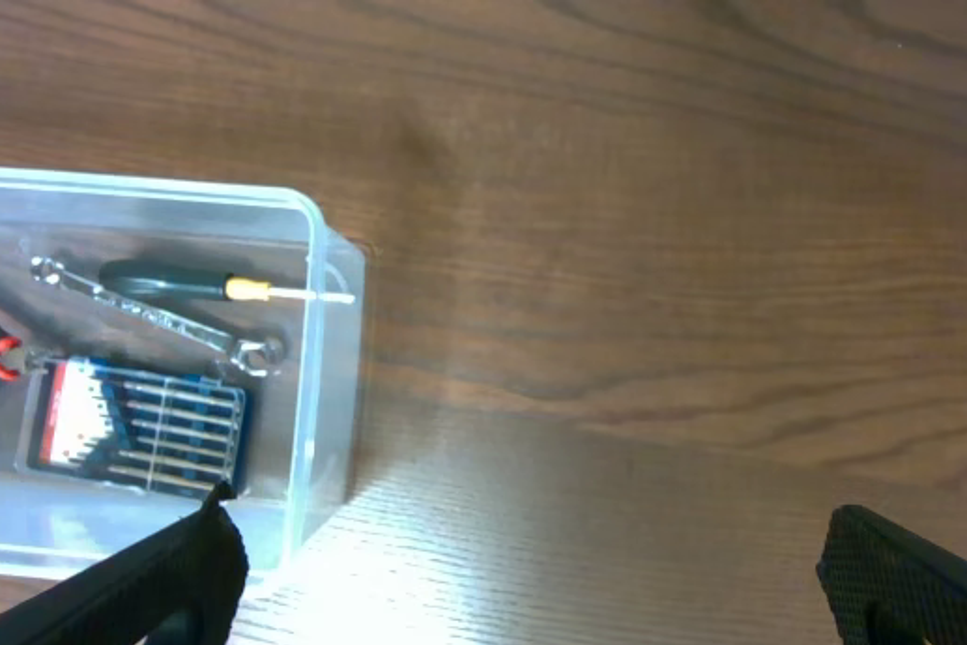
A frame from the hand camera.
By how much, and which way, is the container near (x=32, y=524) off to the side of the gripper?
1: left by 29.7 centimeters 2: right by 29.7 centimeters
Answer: 1
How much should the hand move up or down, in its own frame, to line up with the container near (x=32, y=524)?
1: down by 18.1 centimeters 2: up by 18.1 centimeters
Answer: 1
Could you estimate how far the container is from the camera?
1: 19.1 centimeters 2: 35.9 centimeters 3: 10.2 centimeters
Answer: 2
